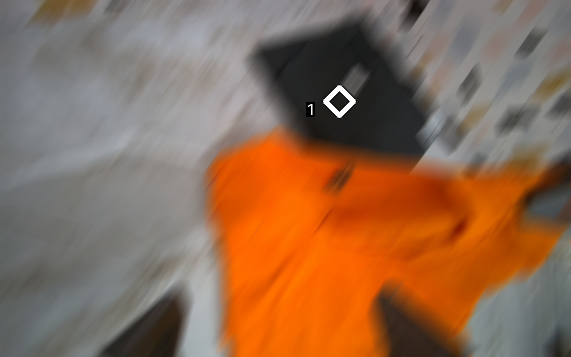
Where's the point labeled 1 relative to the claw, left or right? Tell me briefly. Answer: Right, I think.
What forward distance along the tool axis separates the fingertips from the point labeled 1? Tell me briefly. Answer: Looks like 21.5 centimetres.
